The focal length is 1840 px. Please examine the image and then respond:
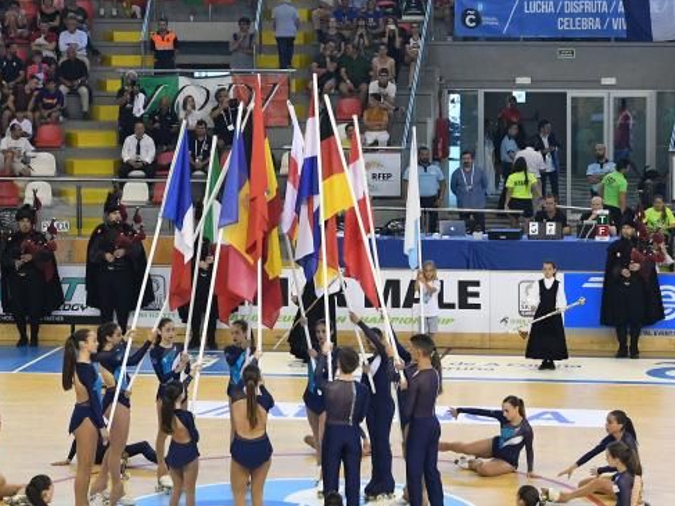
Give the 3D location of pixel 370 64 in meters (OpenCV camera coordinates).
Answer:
(0.60, -3.44, 33.44)

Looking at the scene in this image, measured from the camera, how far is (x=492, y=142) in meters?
34.2

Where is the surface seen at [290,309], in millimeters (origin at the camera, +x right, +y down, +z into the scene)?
(-712, 861, 28043)

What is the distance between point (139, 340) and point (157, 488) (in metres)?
9.71

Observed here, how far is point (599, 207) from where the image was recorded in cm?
2898

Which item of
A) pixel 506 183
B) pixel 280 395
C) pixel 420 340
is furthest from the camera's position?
pixel 506 183

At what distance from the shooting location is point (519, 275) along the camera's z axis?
27.9 metres

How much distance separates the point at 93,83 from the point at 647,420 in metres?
15.7

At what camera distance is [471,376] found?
1026 inches

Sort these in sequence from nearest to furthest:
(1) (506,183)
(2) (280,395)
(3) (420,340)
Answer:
(3) (420,340) < (2) (280,395) < (1) (506,183)

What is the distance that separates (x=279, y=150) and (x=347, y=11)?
518 centimetres

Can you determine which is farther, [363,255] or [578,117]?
[578,117]

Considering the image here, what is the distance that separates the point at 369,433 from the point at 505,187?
12.5 m

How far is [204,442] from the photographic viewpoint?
876 inches

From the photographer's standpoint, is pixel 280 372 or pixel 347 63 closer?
pixel 280 372

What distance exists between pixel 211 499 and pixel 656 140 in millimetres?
16920

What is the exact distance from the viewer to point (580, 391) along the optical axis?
81.9 ft

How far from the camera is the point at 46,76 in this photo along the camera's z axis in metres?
34.4

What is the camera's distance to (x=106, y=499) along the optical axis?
1883cm

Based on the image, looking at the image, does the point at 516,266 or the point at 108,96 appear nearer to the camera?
the point at 516,266

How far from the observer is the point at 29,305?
94.7 feet

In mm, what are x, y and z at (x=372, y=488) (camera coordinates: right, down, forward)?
(356, 2401, 18826)

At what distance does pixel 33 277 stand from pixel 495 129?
383 inches
